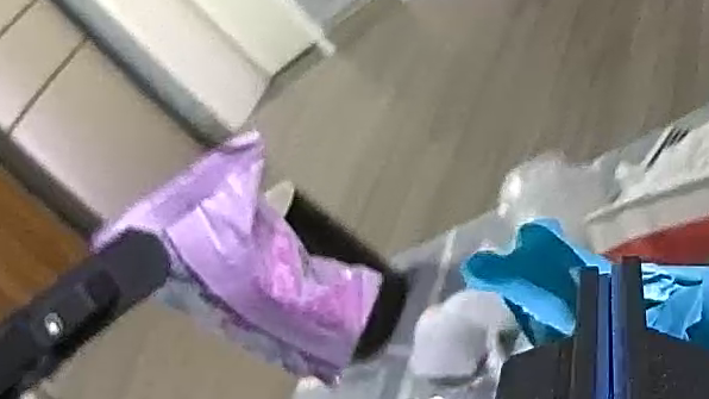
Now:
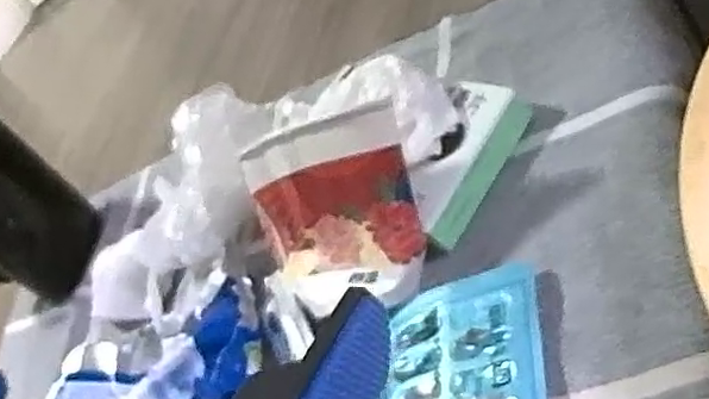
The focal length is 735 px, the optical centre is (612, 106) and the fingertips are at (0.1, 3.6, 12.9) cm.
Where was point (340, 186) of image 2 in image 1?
[701, 244]
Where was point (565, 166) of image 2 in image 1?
out of view
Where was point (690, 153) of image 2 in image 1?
out of view
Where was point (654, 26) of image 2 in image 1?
out of view
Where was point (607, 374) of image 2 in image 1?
out of view
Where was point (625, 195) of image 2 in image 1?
out of view
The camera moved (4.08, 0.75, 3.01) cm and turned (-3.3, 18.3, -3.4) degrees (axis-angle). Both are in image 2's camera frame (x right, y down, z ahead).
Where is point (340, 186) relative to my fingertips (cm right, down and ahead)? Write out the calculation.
In image 1: (701, 244)
Lens distortion: too large to triangulate
Estimated depth ≈ 26.0 cm
Right of the camera ≈ -10.2 cm
Down from the camera ≈ 3.0 cm
Offset = (right, down, depth) - fingertips = (-10.2, 3.0, 26.0) - (0.1, 3.6, 12.9) = (-10.3, -0.6, 13.1) cm
Is that point where the fingertips would close? no
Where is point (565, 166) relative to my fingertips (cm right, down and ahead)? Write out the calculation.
In image 1: out of view, so can't triangulate
Estimated depth ≈ 28.3 cm
Right of the camera = (x - centre x) × depth / focal length = (565 - 612) × 28.3 / 735 = -1.8 cm
Down from the camera = (y - centre y) × depth / focal length = (166 - 106) × 28.3 / 735 = 2.3 cm
Offset = (right, down, depth) - fingertips = (-1.8, 2.3, 28.3) - (0.1, 3.6, 12.9) = (-1.9, -1.3, 15.4) cm
Is that point where the fingertips would close? no
